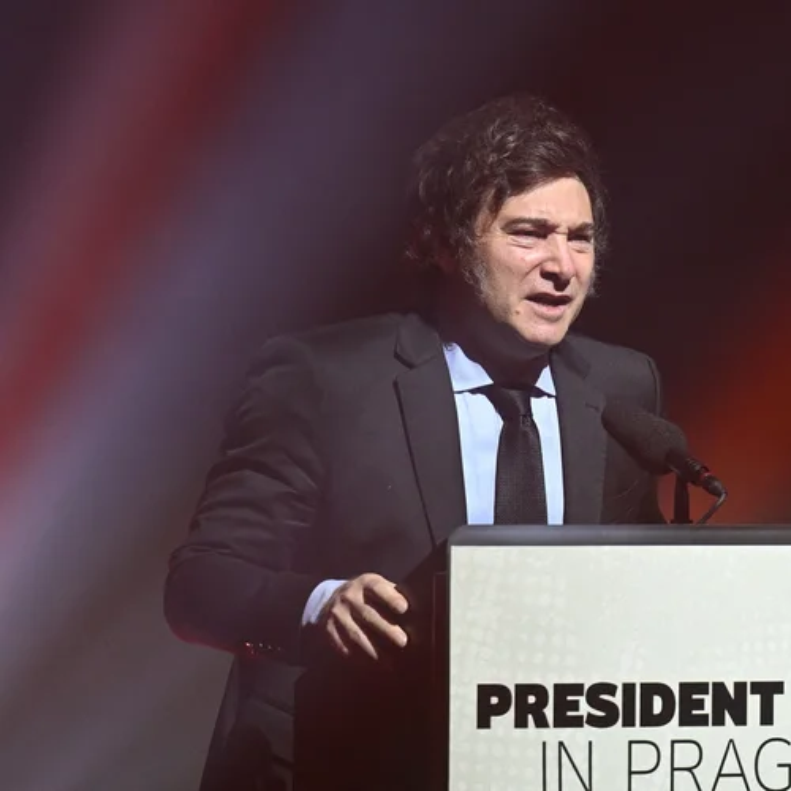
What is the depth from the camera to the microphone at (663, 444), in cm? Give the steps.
Opposite edges: (604, 427), (722, 485)
Actual span parallel to the image plane ≈ 13.1 cm
Span in the image = √((722 − 604)² + (485 − 427)²) = 131 px
Focal length ≈ 7960 px
Depth = focal length × actual span ÷ span in the image = 7960 × 13.1 ÷ 131 = 796.0 cm
